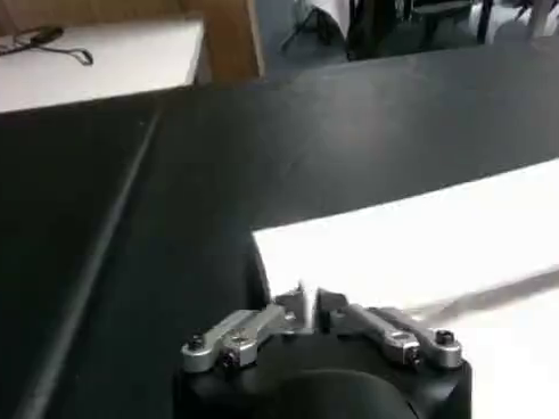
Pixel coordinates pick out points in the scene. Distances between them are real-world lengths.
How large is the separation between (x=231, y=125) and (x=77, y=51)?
589 mm

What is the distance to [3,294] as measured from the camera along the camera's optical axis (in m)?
0.30

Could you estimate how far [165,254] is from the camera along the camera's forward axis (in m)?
0.32

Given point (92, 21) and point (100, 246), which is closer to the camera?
point (100, 246)

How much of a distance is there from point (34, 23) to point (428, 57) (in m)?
1.23

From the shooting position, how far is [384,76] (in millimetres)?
540

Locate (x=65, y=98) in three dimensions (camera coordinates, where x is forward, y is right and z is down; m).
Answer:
(0.660, -0.371, -0.193)

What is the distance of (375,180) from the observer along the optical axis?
36.0cm

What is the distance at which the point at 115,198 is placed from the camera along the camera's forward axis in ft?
1.27

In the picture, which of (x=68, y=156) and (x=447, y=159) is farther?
(x=68, y=156)

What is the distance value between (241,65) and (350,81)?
0.63 meters

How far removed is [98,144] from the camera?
487mm

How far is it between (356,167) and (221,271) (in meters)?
0.17

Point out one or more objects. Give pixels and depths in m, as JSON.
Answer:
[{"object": "shirt", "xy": [498, 251], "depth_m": 0.228}]

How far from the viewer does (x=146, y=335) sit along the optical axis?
0.843 ft

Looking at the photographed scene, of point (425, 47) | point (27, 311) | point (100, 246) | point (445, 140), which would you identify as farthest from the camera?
point (425, 47)

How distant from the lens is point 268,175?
1.269 feet

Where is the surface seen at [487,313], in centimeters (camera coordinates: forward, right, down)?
(21.7, 12.3, 6.2)
